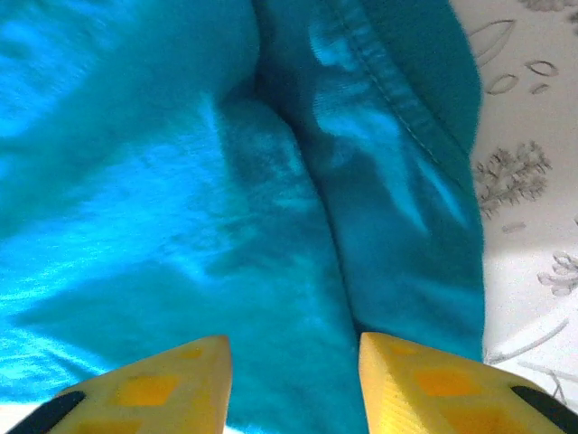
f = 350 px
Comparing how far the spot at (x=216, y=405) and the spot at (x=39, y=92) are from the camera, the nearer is the spot at (x=216, y=405).
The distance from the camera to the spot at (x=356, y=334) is 11.3 centimeters.
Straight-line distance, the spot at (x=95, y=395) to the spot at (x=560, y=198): 11.8 centimeters.
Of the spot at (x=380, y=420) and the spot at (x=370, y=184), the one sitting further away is the spot at (x=370, y=184).
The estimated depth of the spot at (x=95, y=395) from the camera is 6.3 centimeters.
